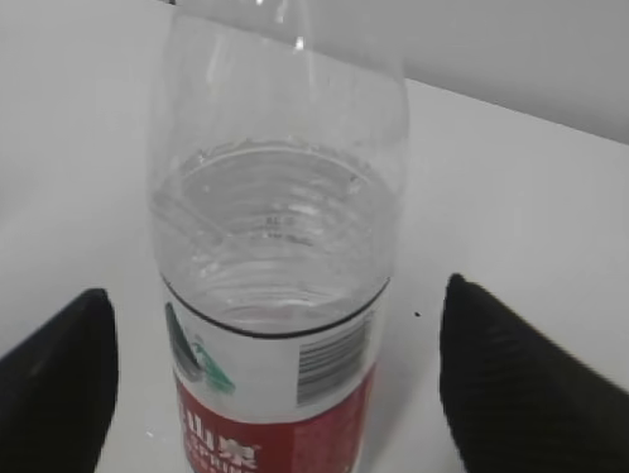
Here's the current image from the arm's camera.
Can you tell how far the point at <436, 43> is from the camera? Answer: Close to 48.5 cm.
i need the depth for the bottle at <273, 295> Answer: It's about 13.5 cm away.
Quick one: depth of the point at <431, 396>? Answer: The camera is 27.4 cm from the point at <431, 396>.
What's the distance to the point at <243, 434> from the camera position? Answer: Maybe 16.6 cm.
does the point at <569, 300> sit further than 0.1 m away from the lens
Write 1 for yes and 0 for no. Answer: 1
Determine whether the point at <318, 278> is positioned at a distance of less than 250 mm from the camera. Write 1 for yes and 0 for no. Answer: 1
